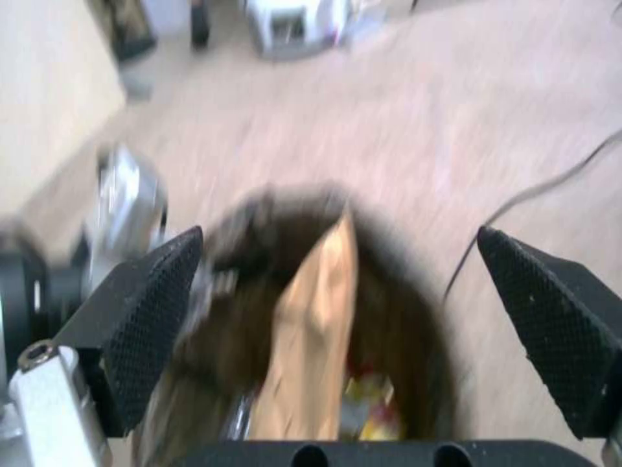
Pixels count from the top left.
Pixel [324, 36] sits 1.52 m from the camera.
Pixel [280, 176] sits 0.97 m from the camera.
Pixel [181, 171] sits 1.11 m from the camera.
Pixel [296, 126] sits 1.10 m from the camera.
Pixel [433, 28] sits 1.28 m from the camera.
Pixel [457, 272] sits 0.67 m from the camera.
